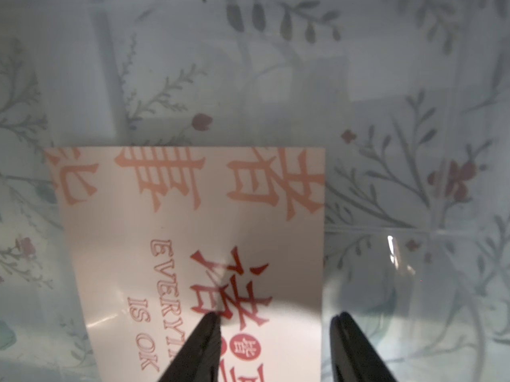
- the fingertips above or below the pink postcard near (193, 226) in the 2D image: below
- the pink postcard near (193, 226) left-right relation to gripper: left
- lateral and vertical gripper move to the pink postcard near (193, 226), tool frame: left by 31 millimetres, up by 30 millimetres
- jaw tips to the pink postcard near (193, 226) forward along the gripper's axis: 15 millimetres
